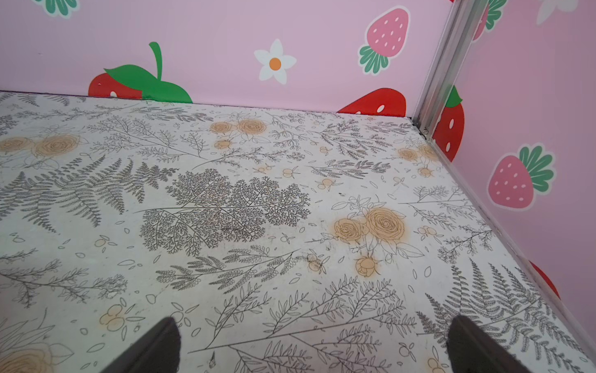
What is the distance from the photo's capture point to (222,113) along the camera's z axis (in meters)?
0.41

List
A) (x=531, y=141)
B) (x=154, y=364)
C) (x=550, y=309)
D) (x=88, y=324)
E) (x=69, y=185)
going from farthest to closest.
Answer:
1. (x=531, y=141)
2. (x=69, y=185)
3. (x=550, y=309)
4. (x=88, y=324)
5. (x=154, y=364)

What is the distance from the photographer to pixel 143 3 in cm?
37.3

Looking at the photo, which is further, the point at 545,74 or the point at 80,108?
the point at 80,108

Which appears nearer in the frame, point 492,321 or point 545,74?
point 492,321

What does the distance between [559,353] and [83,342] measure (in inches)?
12.87

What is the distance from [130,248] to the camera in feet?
0.77

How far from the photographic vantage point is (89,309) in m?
0.20

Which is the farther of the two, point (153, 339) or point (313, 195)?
point (313, 195)

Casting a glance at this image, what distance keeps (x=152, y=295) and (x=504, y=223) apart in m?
0.39

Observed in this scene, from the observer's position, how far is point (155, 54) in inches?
16.18

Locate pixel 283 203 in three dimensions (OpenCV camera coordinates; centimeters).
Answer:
(-1.4, 1.6, 28.5)

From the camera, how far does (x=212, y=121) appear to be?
38.7 centimetres

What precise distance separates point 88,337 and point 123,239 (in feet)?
0.24

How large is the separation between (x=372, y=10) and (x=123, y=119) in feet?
1.23

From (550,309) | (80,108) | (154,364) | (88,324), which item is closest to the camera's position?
(154,364)

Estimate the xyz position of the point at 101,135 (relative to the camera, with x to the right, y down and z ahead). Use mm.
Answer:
(-232, -57, 340)

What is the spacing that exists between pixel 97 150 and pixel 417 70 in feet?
1.54

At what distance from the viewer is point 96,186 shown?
0.28 metres

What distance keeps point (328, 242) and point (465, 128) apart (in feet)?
1.02

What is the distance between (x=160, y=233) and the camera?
0.25m

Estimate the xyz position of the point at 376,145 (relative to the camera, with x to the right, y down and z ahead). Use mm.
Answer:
(113, -55, 385)

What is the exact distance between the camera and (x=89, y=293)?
0.20 metres
